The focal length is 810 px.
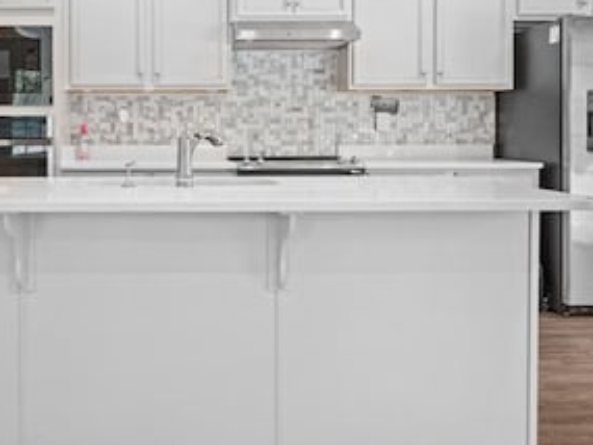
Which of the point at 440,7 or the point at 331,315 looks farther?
the point at 440,7

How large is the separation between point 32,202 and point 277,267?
2.53 ft

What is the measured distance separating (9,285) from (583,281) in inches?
147

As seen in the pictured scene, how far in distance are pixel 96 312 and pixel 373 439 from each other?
935mm

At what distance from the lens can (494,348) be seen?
2.67 meters

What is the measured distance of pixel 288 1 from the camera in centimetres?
494

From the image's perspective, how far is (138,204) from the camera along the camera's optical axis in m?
2.24

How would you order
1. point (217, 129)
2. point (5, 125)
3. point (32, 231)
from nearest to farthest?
point (32, 231)
point (5, 125)
point (217, 129)

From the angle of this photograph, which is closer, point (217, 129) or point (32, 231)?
point (32, 231)

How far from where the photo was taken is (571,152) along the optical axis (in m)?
5.05

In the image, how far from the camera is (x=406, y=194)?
8.42 feet

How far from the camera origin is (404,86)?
533cm

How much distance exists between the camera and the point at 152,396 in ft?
8.26

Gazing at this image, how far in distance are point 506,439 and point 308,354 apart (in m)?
0.67

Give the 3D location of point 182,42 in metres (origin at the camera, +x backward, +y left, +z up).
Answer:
(-4.96, 0.71, 1.12)

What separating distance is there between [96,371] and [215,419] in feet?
1.29

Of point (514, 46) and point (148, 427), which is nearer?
point (148, 427)

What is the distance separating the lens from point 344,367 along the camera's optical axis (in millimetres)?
2601

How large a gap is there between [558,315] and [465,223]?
283 centimetres

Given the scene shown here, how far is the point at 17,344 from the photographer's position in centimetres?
243

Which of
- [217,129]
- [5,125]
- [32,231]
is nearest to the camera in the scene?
[32,231]

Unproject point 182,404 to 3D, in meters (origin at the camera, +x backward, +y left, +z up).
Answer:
(-2.53, 0.36, -0.56)

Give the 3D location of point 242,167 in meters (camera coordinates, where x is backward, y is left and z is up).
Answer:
(-4.84, 0.32, 0.33)
